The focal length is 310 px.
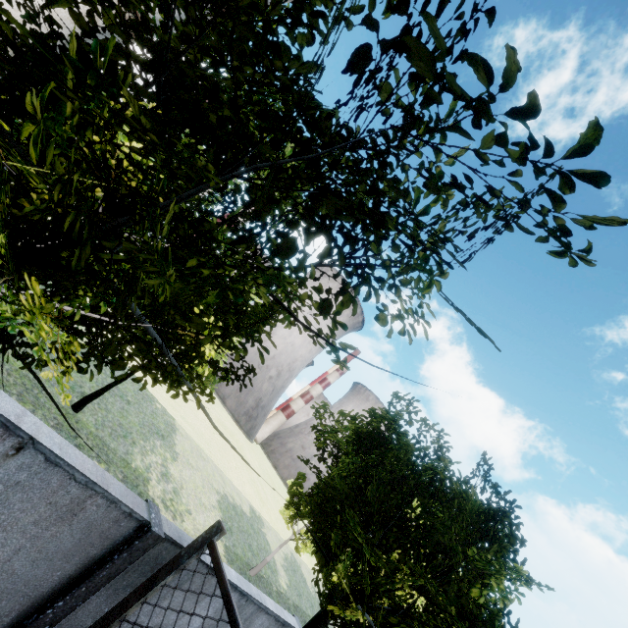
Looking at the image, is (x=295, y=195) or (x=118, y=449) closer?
(x=295, y=195)

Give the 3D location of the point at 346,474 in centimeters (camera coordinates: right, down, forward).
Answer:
(111, 542, 1061)

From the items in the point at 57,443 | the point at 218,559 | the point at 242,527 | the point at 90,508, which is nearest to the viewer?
the point at 57,443

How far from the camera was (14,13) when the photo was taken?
95.1 ft

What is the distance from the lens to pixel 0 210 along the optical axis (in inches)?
141

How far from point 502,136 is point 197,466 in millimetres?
22669

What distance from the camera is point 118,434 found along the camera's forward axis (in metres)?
12.2

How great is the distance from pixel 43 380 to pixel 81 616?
10.4 meters

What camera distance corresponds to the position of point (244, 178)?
299 cm

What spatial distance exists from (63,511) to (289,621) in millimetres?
3039

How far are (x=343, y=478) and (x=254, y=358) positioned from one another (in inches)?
2538

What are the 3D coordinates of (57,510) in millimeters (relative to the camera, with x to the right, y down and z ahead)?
(-1358, 1041, 1662)

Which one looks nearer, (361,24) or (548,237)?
(361,24)

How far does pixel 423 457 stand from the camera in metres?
11.4

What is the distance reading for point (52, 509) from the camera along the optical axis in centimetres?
165

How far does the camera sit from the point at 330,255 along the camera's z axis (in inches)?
124

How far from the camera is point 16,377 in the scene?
859 cm

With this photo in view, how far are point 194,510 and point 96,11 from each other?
17.2m

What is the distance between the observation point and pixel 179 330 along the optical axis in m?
5.02

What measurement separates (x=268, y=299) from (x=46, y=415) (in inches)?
367

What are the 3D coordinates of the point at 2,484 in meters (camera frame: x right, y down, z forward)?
(-1.47, 0.81, 1.49)

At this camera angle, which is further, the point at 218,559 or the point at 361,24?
the point at 218,559

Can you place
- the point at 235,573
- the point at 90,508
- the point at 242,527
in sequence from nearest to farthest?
the point at 90,508, the point at 235,573, the point at 242,527
